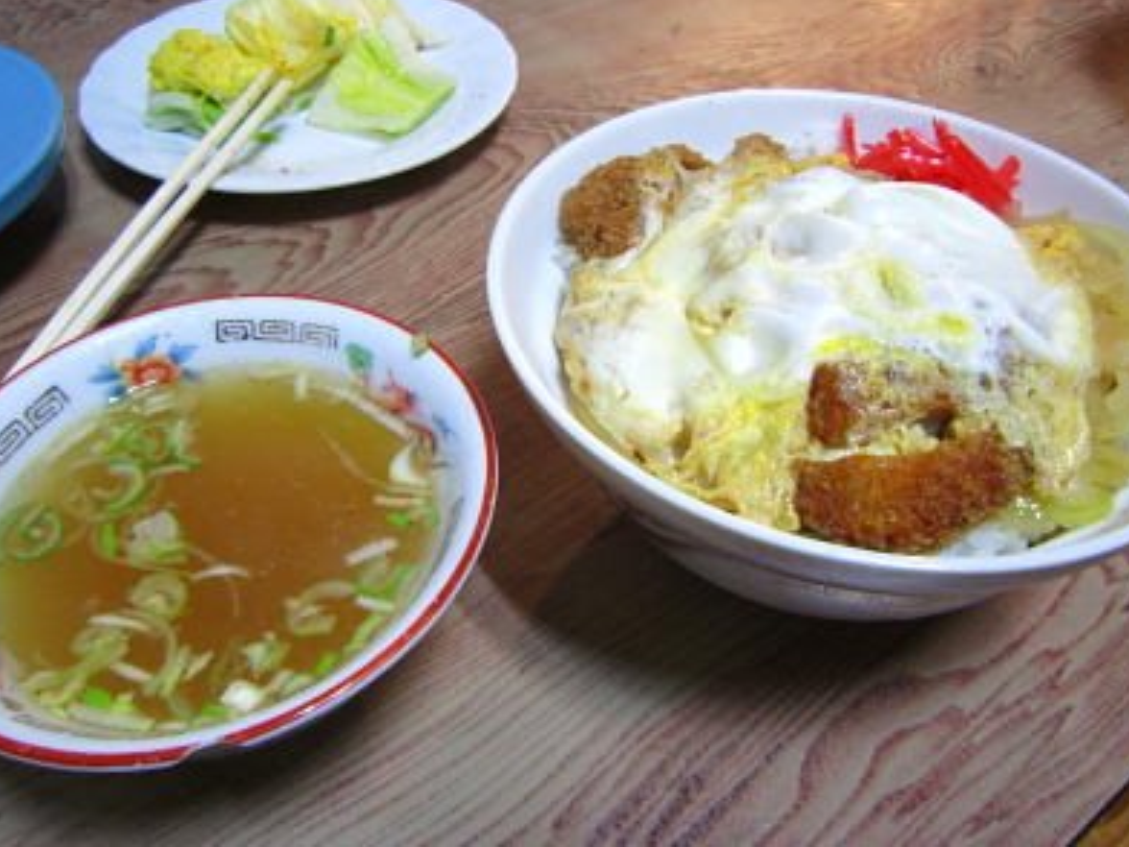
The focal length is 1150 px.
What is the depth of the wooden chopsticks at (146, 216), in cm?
38.9
